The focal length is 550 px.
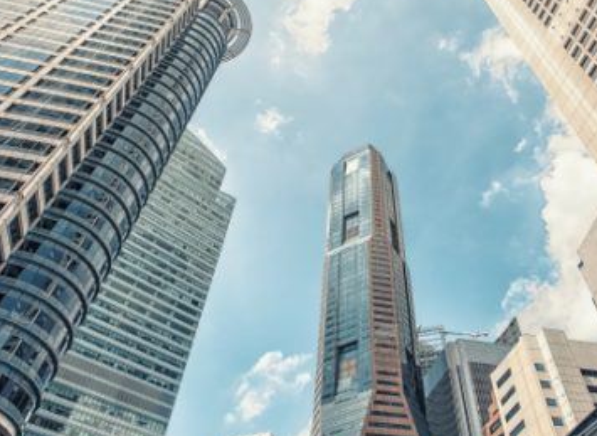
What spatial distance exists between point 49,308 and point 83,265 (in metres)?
6.55

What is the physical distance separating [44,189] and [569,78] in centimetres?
5889

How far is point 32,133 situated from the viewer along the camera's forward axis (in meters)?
64.6

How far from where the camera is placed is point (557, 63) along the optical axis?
60326mm

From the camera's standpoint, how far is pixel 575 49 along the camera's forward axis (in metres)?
57.3

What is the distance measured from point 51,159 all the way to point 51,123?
22.9ft

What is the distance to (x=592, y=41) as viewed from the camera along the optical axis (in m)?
54.3

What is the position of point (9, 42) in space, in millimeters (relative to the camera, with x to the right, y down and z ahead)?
(-39482, -24752, 76743)

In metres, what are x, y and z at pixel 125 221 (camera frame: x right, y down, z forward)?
(-22.30, -0.35, 74.93)

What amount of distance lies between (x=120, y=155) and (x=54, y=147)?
12518 millimetres

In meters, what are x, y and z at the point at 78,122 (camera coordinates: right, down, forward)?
(-26.25, -12.20, 67.79)

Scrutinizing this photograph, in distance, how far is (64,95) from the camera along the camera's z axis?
70.8 metres

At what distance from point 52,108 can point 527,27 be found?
202 feet

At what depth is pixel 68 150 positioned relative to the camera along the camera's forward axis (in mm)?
64282

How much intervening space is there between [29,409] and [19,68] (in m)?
41.7

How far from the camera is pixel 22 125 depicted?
65124 mm

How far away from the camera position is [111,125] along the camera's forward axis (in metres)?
77.9

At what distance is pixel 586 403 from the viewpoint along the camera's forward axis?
78.9m
